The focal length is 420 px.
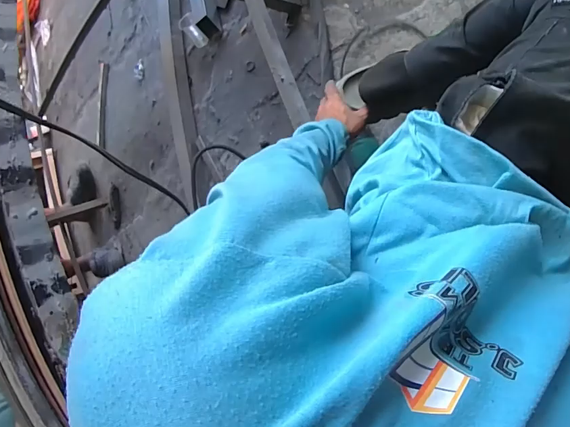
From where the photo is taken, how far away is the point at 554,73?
340mm

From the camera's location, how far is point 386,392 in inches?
5.90

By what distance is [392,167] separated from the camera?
40.2cm

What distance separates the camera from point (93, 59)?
157.3 cm

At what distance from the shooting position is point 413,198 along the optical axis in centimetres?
33.9

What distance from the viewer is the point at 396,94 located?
0.595m

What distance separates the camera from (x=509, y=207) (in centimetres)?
32.1

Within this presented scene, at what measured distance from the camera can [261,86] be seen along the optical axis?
1020 mm
